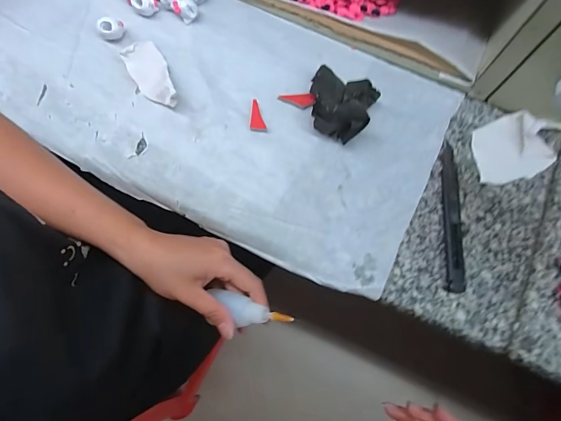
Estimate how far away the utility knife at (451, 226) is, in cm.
33.3
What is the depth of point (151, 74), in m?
0.346
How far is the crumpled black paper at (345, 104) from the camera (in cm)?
34.9
